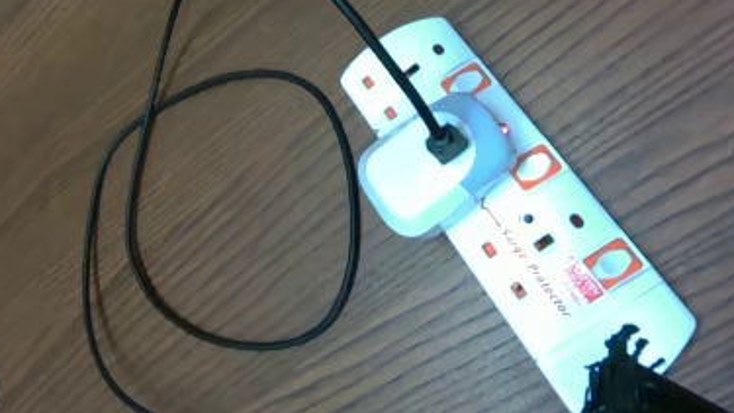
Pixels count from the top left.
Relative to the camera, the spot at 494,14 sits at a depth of 0.348m.
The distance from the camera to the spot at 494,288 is 0.312m.
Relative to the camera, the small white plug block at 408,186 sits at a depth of 0.298m.
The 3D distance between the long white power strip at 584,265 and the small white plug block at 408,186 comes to 0.084m.
